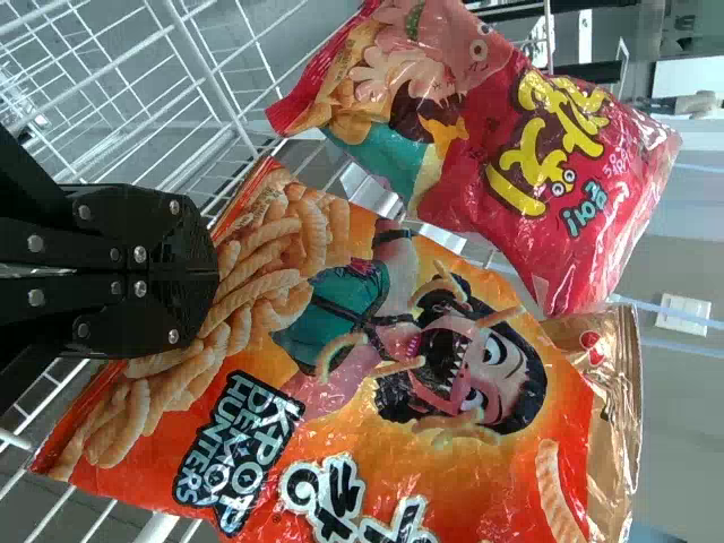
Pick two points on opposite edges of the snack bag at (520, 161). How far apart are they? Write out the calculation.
Real size ≈ 20.4 cm
Endpoints: (335, 36), (636, 240)
Size in pixels = √((636 - 335)² + (240 - 36)²) = 364 px
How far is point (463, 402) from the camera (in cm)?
16.1
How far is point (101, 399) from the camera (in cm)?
17.4
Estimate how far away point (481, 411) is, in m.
0.159
